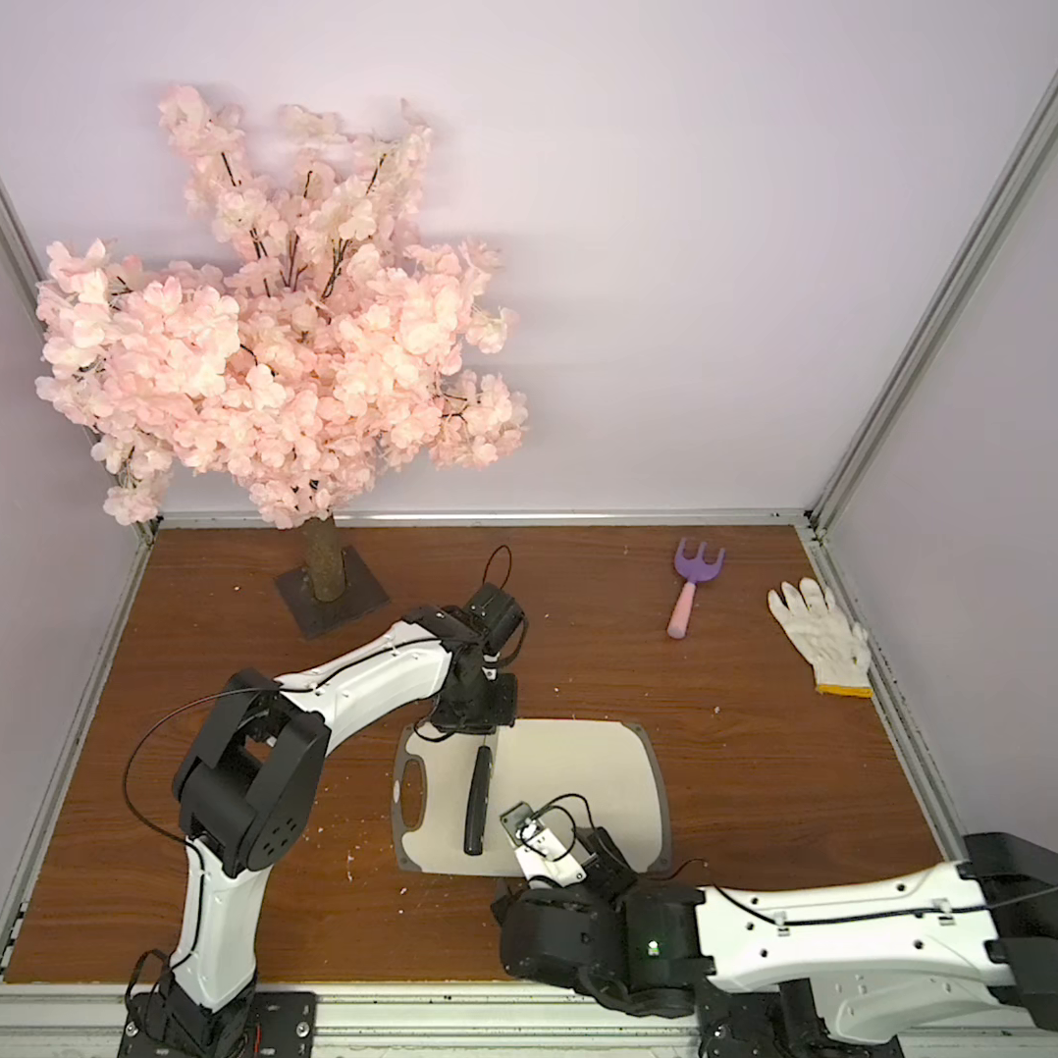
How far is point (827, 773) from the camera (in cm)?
93.8
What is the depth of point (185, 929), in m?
0.610
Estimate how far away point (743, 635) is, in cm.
108.7
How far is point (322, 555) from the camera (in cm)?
104.2
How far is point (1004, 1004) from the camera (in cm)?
46.9
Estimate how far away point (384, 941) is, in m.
0.812
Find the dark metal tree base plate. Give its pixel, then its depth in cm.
(362, 595), 113.9 cm
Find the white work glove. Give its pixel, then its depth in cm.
(837, 652), 105.2 cm
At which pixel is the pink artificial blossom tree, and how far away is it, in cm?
(290, 359), 73.5 cm
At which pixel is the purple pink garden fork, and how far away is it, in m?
(695, 570), 1.147 m
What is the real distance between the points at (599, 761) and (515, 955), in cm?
41.0
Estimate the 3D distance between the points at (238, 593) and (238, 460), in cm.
44.6
